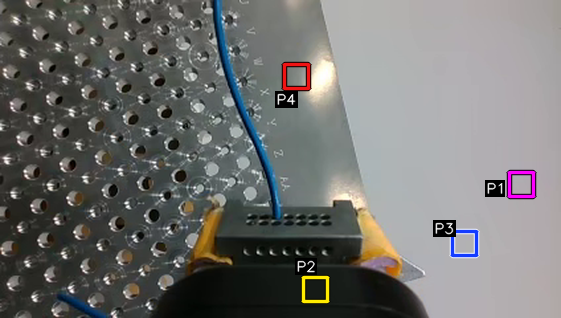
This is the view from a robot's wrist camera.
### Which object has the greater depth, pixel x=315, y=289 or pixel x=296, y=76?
pixel x=296, y=76

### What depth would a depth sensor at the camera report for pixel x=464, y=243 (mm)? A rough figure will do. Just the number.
279

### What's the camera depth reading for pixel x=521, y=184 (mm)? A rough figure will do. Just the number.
287

